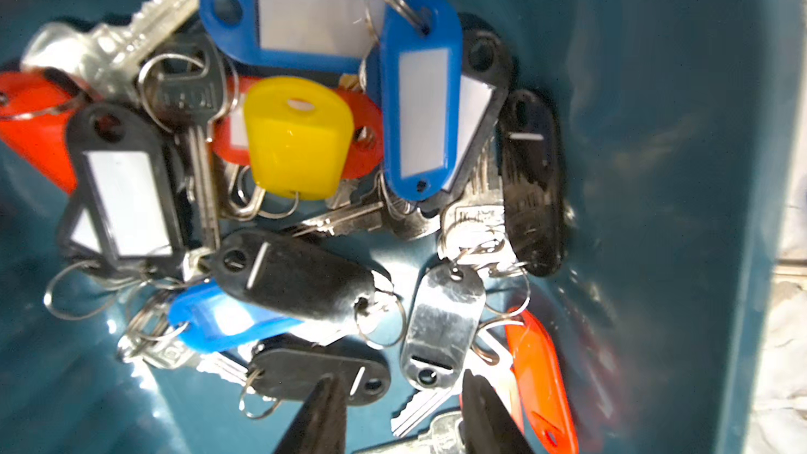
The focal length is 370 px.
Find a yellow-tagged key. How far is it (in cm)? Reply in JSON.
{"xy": [298, 116], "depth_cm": 7.7}
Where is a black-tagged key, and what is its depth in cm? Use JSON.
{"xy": [530, 141], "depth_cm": 9.4}
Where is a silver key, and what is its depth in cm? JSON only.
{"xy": [439, 443], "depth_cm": 14.3}
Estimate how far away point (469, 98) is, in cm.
9.6
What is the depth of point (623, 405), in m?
0.086
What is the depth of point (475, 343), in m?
0.126
